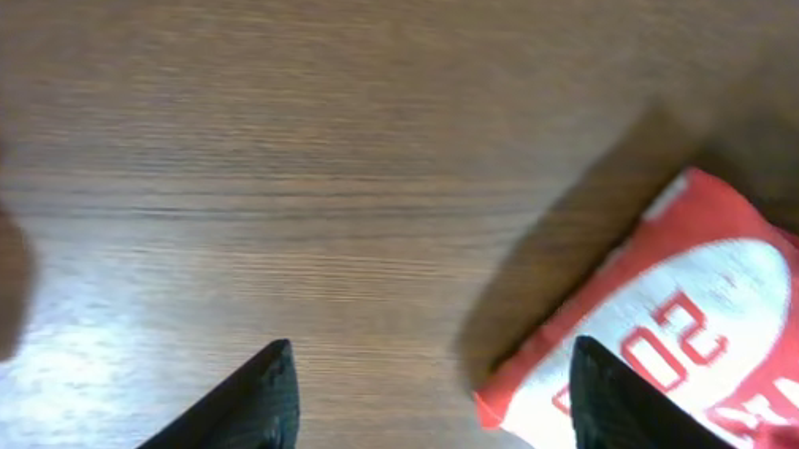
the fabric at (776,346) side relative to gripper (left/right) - Right.
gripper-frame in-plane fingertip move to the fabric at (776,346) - Right 13.3 cm and down 7.3 cm.
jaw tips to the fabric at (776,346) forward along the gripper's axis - 8.1 cm.
